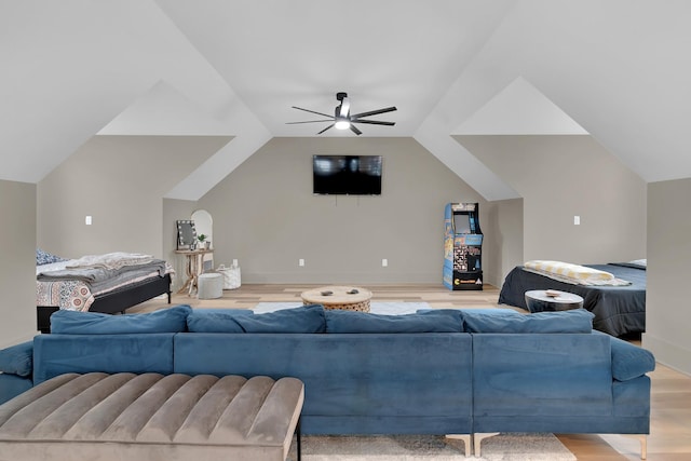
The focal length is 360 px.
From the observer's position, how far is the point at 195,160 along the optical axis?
544cm

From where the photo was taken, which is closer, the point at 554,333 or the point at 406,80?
the point at 554,333

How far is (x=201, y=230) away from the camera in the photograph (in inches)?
258

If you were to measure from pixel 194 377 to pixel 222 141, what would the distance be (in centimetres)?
437

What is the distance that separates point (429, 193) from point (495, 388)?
16.9 feet

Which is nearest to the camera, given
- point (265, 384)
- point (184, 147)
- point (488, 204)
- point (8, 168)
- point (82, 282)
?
point (265, 384)

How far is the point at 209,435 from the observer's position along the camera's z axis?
1.28m

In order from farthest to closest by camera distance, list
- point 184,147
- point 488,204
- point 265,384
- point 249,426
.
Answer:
point 488,204 > point 184,147 > point 265,384 > point 249,426

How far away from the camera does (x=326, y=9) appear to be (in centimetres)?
259

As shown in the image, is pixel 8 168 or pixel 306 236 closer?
pixel 8 168

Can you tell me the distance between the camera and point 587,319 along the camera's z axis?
1.88 metres

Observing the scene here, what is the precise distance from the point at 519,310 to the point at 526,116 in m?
2.58

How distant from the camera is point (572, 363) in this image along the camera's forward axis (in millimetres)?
1774

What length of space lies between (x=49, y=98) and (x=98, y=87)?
371 mm

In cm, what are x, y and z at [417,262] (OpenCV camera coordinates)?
(132, 60, 664)

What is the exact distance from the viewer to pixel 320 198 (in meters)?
6.68

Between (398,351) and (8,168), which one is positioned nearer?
(398,351)

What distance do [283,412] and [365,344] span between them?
53 centimetres

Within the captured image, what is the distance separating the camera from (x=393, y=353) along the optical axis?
69.7 inches

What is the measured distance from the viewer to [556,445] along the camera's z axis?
6.28 ft

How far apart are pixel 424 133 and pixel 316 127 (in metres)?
1.79

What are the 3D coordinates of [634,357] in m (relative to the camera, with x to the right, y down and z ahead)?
(1.41, 0.62, 1.77)

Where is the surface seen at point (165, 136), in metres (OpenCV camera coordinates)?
(-2.72, -1.42, 5.45)
